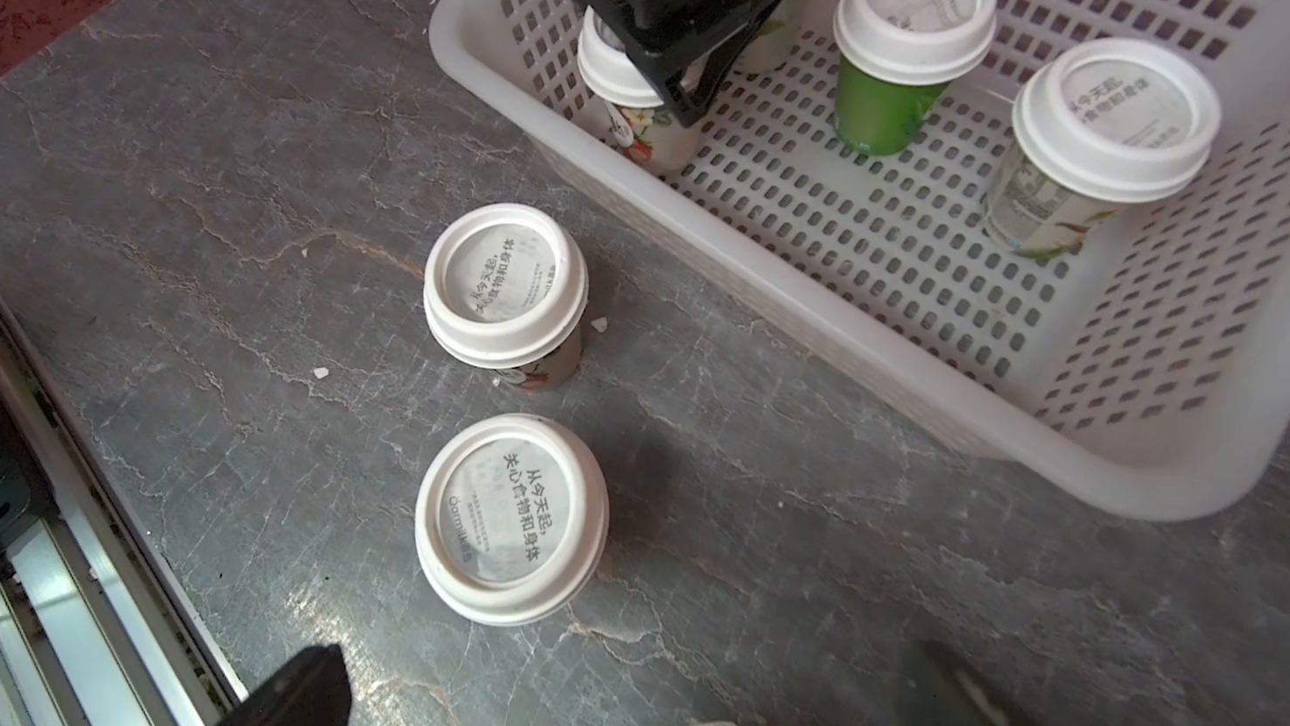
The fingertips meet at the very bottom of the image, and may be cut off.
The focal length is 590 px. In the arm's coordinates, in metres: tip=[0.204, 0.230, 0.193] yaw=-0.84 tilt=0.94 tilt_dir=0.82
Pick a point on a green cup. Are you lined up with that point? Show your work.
Green cup: pixel (883, 111)
Spot straight below the gripper: (663, 671)
Error right in the image ≈ 0.121 m
Error up in the image ≈ 0.242 m
Image right, in the arm's axes = (cos(yaw), sin(yaw)) = (cos(-0.84), sin(-0.84)) = (0.667, -0.745)
Image up, in the arm's axes = (-sin(yaw), cos(yaw)) = (0.745, 0.667)
Move = error right × image right + error up × image up = 0.121 × (0.667, -0.745) + 0.242 × (0.745, 0.667) = (0.261, 0.071) m
Target = tip + move = (0.204, 0.230) + (0.261, 0.071) = (0.465, 0.301) m
Distance to move = √(0.261² + 0.071²) = 0.270 m
Lined up (within 0.02 m)? 0.270 ≥ 0.02, so no
